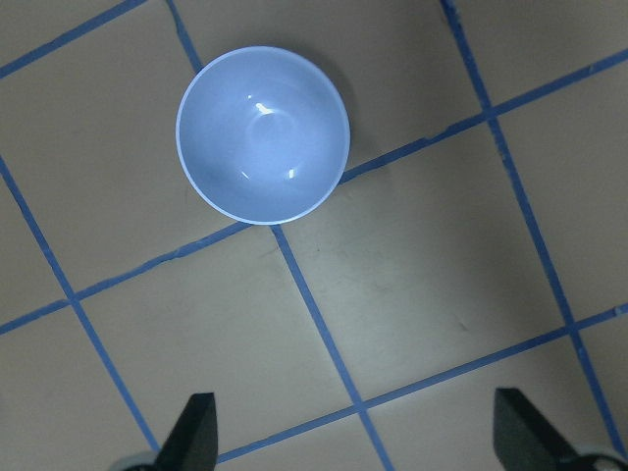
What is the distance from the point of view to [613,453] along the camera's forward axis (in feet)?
1.63

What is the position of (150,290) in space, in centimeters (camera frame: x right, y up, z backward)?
(-18.0, -5.8, -49.4)

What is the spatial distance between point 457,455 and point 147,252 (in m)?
0.41

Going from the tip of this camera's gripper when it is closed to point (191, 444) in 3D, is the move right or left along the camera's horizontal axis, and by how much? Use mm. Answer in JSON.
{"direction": "left", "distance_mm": 44}

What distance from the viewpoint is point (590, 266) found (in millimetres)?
464

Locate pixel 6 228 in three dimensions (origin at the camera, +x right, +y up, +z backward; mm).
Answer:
(-335, 10, -490)

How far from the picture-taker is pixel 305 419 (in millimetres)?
513

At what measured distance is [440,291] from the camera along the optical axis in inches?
18.81

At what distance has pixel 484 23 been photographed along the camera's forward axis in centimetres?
42.9

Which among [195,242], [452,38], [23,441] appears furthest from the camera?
[23,441]

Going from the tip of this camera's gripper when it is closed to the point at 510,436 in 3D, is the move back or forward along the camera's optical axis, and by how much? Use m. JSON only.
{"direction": "back", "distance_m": 0.027}

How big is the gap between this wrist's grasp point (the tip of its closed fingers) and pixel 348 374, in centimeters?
35.3

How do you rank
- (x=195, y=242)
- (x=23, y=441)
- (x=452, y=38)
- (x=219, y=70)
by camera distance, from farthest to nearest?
1. (x=23, y=441)
2. (x=195, y=242)
3. (x=452, y=38)
4. (x=219, y=70)

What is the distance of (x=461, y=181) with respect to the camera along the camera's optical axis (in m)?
0.46

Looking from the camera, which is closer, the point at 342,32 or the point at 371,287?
the point at 342,32

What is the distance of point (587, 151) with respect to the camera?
1.456 ft

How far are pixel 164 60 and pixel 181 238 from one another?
7.09 inches

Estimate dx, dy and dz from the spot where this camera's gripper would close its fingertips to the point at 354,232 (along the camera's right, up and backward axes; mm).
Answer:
(27, 63, -311)

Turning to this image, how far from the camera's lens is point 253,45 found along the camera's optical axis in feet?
1.46

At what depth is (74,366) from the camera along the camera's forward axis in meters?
0.52

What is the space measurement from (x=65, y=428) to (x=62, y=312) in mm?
143

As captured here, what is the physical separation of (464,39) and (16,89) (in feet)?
1.48

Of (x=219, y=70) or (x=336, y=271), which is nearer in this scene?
(x=219, y=70)

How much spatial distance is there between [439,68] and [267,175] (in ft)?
0.64

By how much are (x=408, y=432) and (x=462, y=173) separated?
11.43 inches

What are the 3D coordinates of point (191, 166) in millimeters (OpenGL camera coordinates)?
(-111, 63, -405)

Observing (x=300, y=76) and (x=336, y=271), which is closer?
(x=300, y=76)
